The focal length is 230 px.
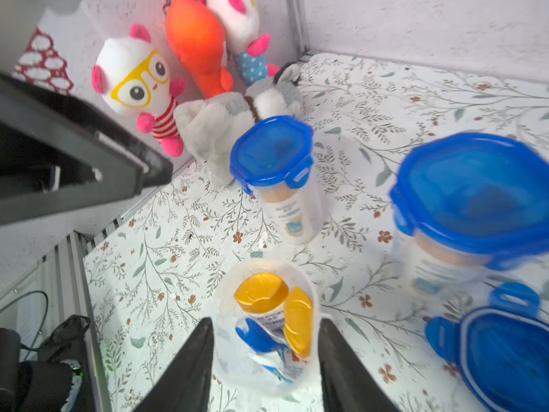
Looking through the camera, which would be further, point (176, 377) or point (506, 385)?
point (506, 385)

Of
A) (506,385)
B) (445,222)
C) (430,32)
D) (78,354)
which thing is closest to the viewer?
(445,222)

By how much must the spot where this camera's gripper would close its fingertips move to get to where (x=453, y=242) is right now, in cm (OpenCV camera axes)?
(10.8, -2.9, 4.3)

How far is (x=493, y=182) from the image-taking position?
0.507ft

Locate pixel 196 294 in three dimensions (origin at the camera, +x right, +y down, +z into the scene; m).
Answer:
(-0.116, 0.120, 0.336)

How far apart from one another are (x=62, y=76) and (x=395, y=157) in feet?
1.877

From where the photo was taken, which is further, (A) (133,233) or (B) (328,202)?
(A) (133,233)

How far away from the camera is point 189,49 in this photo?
40.9 centimetres

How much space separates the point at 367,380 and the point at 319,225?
259mm

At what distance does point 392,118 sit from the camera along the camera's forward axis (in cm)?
40.1

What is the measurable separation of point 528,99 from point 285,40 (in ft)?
1.702

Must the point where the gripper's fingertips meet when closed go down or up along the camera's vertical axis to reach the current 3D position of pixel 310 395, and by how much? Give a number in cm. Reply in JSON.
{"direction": "down", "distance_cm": 12.9}

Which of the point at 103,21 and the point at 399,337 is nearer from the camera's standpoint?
the point at 399,337

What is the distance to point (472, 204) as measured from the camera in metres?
0.150

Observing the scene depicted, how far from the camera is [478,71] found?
41.5cm

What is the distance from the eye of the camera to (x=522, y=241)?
0.128 m

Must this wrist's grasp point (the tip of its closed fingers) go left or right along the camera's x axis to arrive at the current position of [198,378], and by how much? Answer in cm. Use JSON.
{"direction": "left", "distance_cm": 2.2}

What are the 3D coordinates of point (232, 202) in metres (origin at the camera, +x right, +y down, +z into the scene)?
(-0.076, -0.006, 0.410)

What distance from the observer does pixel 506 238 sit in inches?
5.08

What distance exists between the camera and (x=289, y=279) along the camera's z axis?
0.181 m

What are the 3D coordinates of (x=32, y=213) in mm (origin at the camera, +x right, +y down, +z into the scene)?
(-98, 3, 89)

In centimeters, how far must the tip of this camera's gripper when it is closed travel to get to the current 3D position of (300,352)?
6.7

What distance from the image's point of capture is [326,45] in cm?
61.2

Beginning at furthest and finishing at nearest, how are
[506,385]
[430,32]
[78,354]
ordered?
[430,32]
[78,354]
[506,385]

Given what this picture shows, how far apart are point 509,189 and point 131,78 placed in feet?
1.542

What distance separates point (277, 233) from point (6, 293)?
59.6 cm

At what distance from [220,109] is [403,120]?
30.2 cm
